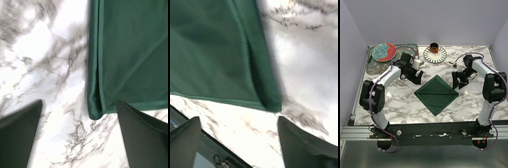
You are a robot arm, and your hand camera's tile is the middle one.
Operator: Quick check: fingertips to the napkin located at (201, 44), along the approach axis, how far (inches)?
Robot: The napkin located at (201, 44) is 3.9 inches ahead.
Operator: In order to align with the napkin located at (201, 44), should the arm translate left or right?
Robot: Left, judging by the image.
